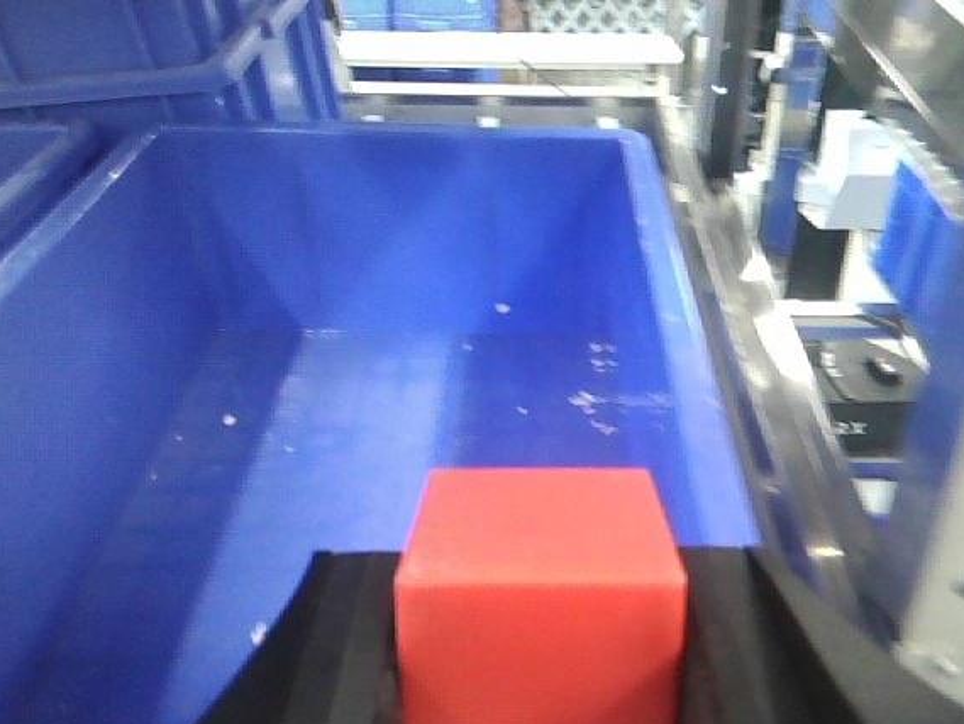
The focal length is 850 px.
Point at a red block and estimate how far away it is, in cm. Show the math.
Pixel: (541, 594)
Endpoints: (395, 639), (685, 639)
Apparent span = 685 − 395 = 290 px
Actual span ≈ 3.3 cm
Depth = focal length × actual span ÷ apparent span = 850 × 3.3 ÷ 290 = 9.7 cm
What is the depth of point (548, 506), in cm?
11.2
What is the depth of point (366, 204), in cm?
61.8
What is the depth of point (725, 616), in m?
0.096
